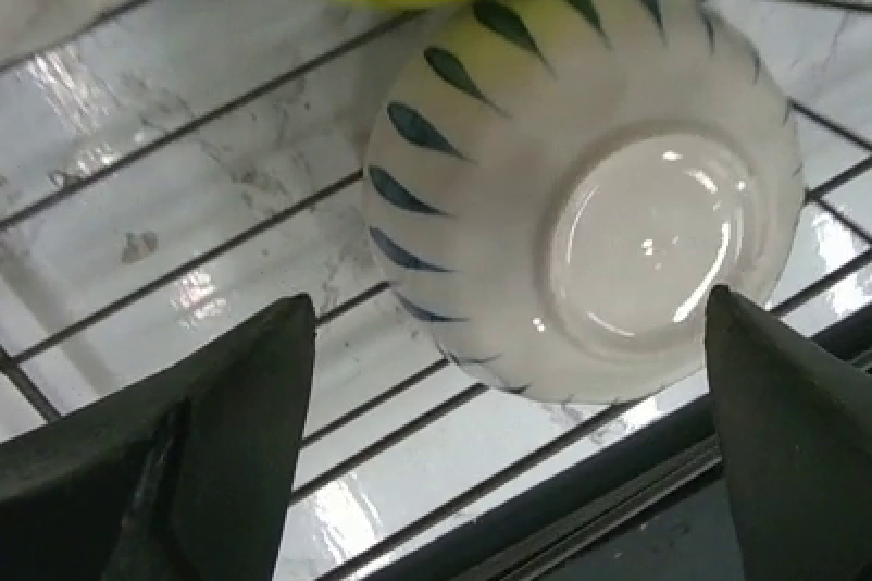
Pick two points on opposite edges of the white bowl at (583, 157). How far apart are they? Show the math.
True size: about 9.9 cm
Edge pixels: (433, 335), (736, 32)
Apparent size = sqrt((736 - 433)^2 + (335 - 32)^2) = 429 px
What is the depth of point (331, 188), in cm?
23.7
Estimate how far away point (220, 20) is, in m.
0.213
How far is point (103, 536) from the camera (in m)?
0.074
